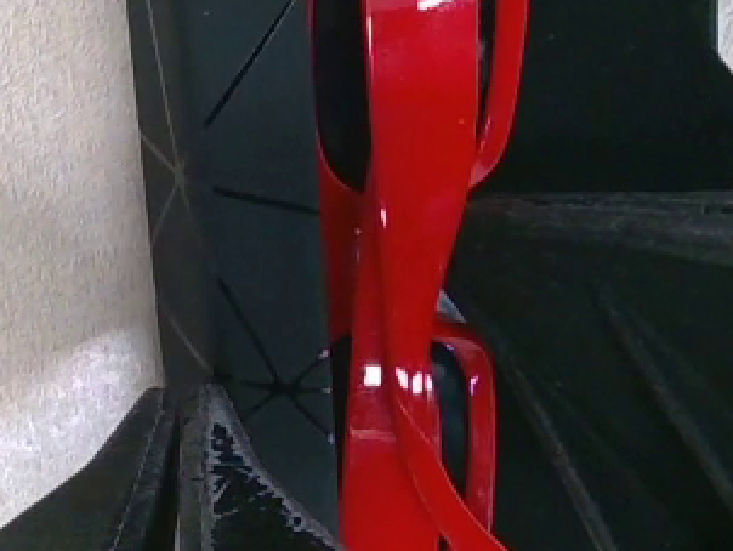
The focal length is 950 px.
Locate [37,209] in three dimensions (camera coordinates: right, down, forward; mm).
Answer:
(-55, -11, 153)

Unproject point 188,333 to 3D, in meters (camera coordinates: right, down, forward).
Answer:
(-0.029, 0.010, 0.153)

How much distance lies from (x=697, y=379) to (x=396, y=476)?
0.052 m

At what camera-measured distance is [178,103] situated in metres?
0.135

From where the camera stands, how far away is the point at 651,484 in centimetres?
15.0

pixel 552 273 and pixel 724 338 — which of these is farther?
pixel 552 273

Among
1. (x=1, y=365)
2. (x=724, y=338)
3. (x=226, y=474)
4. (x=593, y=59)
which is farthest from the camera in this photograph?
(x=593, y=59)

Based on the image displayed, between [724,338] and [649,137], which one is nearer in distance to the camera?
[724,338]

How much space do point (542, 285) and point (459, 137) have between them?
1.11 inches

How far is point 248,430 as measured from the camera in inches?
5.90

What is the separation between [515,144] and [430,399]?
0.051 meters

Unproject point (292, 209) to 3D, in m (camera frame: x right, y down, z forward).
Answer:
(-0.011, -0.010, 0.141)

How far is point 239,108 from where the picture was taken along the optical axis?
13.5 cm

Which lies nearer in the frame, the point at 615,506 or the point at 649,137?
the point at 615,506

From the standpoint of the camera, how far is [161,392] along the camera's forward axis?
0.137 meters

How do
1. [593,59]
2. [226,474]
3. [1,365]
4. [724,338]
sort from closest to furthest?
1. [226,474]
2. [724,338]
3. [1,365]
4. [593,59]

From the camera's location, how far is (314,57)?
0.487ft

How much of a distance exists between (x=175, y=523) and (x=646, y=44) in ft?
0.426

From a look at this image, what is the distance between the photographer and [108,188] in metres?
0.158

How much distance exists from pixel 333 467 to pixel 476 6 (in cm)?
7.7

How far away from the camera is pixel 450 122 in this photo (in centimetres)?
15.0

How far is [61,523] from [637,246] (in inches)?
3.64

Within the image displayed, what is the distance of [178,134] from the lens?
13.7cm
